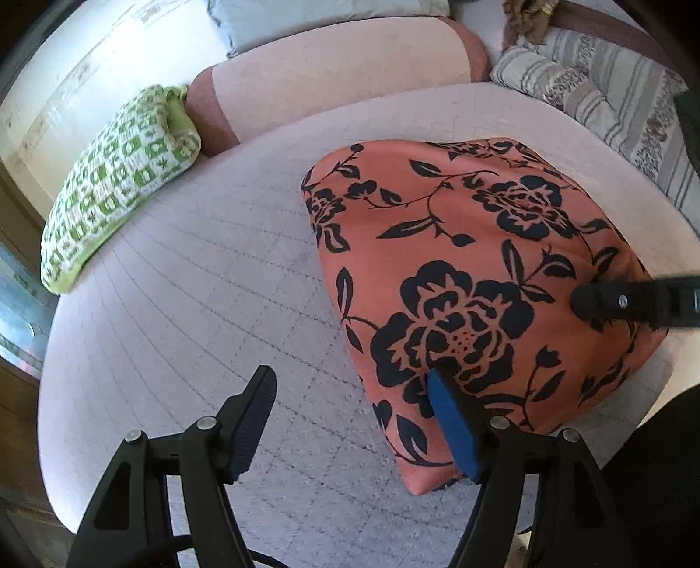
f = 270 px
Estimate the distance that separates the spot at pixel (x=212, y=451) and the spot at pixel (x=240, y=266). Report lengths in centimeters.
22.0
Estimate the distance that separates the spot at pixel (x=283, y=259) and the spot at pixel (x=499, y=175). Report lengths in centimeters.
20.3
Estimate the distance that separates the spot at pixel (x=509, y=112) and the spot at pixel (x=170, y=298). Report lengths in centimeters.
62.7
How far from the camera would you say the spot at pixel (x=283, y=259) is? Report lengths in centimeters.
24.6
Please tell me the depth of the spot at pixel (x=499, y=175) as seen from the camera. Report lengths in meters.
0.172
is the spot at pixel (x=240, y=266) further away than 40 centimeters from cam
No
